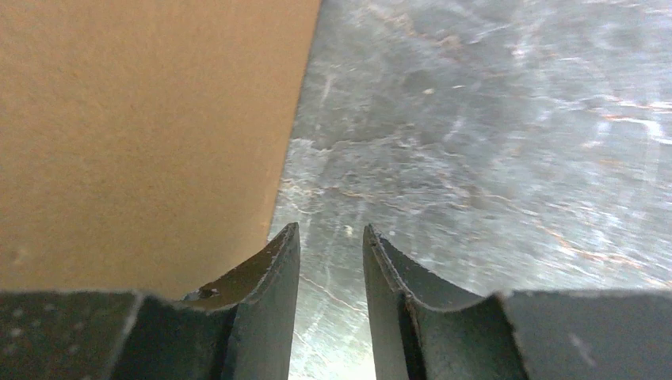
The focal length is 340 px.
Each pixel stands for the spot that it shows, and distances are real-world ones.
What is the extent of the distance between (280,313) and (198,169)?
0.209 feet

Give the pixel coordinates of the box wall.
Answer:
[143, 119]

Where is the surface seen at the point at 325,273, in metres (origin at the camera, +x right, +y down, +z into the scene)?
(-0.005, 0.041, 0.171)

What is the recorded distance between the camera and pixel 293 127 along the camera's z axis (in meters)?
0.17

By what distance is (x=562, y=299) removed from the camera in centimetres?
3.3

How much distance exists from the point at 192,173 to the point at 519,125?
0.13 m

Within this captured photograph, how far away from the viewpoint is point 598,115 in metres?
0.14

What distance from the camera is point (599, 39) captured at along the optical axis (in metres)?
0.14

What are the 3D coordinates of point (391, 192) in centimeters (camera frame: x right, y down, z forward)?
(2.7, 0.1, 16.0)

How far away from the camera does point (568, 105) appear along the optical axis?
13.9 cm

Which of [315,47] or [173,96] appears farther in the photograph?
[315,47]

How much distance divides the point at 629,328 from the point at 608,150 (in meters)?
0.14

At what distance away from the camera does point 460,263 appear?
15.4cm

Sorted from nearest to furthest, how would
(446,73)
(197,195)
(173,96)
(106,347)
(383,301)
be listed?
(106,347), (383,301), (173,96), (197,195), (446,73)

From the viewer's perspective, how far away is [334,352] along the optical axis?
17.2 cm

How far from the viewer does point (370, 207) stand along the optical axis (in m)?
0.16

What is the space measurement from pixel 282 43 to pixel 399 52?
5.3 centimetres

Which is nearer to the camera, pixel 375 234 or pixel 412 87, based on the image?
pixel 375 234
